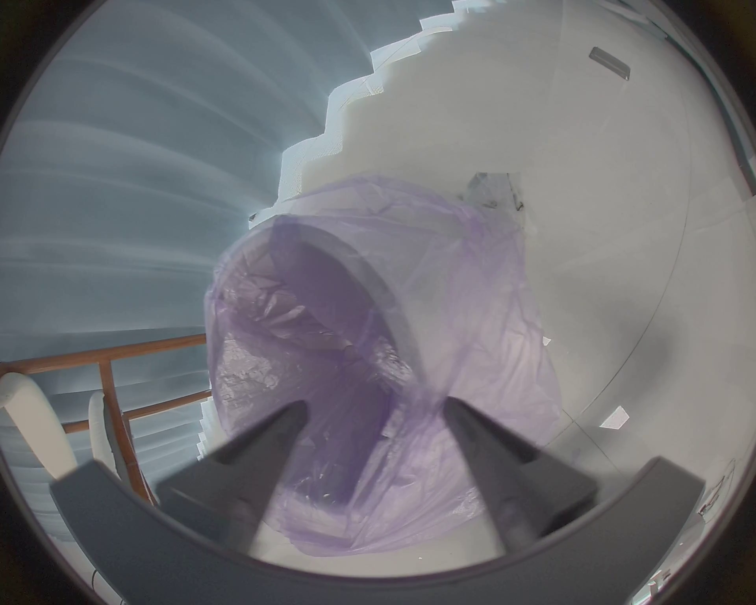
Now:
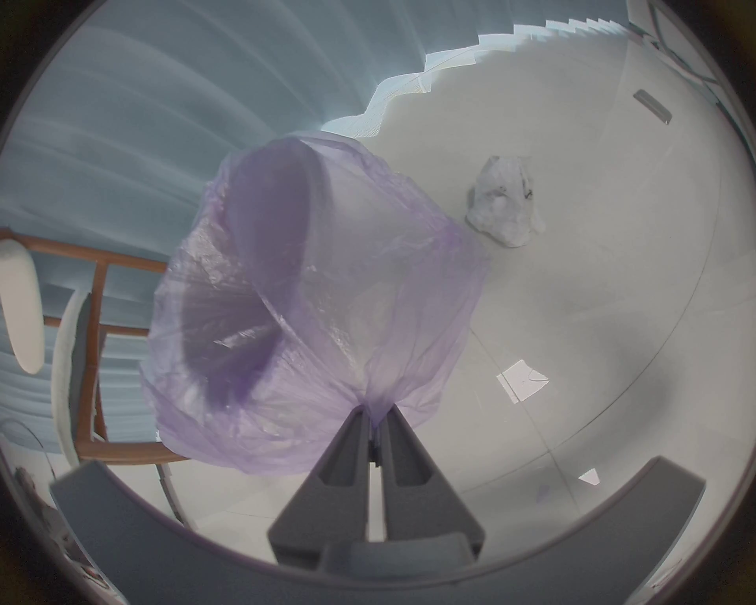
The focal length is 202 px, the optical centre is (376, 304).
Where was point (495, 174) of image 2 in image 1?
[484, 191]
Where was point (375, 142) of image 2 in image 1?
[342, 158]
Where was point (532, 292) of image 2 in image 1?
[534, 292]
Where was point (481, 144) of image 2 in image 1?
[455, 148]
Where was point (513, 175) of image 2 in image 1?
[503, 191]
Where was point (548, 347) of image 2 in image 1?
[556, 338]
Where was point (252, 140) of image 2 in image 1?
[216, 191]
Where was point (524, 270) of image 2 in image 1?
[523, 273]
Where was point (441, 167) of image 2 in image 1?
[421, 181]
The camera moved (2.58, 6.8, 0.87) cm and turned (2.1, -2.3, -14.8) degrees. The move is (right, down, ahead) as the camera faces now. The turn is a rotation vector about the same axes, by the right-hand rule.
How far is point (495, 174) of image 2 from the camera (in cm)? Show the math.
Same point in image 1: (484, 191)
Lens distortion: too large to triangulate
Estimated depth: about 20.0 cm
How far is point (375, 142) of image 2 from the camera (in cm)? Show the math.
Same point in image 1: (342, 158)
Lens distortion: too large to triangulate
Estimated depth: about 37.9 cm
